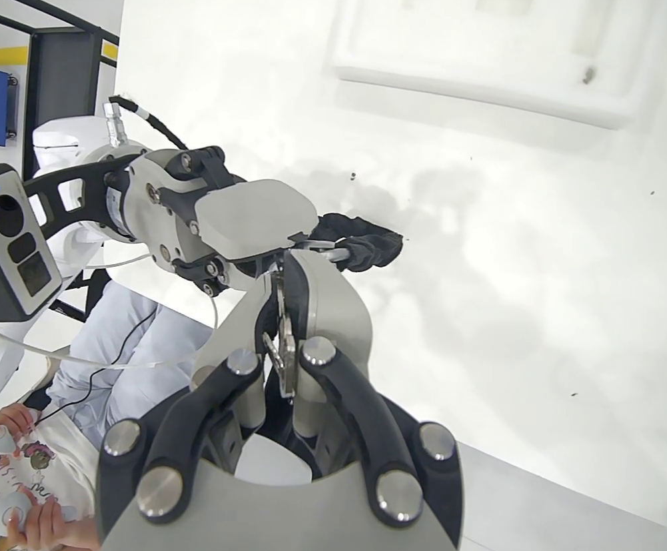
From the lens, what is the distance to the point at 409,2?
1.098 ft

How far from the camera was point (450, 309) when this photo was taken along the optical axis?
0.41 meters

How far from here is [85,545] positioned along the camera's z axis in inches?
22.22

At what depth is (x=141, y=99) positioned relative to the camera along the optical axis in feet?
1.64

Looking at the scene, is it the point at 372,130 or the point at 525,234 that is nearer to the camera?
the point at 525,234

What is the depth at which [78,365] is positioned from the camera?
73.4cm

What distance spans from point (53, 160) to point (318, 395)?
0.30 metres

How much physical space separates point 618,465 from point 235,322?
0.50 meters

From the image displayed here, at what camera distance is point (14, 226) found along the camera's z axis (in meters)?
0.12

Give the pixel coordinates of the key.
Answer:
(282, 333)

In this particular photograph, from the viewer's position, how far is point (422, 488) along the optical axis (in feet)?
0.21

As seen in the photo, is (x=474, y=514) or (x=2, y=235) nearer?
(x=2, y=235)

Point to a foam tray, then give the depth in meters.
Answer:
[474, 77], 0.325 meters

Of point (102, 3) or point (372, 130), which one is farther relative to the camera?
point (102, 3)

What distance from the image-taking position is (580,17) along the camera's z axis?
0.30 metres

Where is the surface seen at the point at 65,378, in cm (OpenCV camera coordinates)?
(-69.5, 27.0, 72.3)

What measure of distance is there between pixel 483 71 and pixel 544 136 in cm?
9.5

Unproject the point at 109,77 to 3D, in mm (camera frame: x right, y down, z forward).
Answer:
(-1049, -934, 1318)

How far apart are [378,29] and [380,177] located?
0.530 ft
